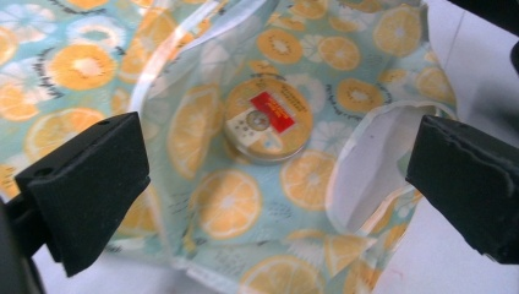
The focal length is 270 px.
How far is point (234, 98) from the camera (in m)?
0.207
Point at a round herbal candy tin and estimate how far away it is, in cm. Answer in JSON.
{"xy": [267, 128], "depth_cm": 20.1}
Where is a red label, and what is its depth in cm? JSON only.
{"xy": [263, 101], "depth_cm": 21.1}
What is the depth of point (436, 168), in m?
0.072
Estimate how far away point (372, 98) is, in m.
0.262
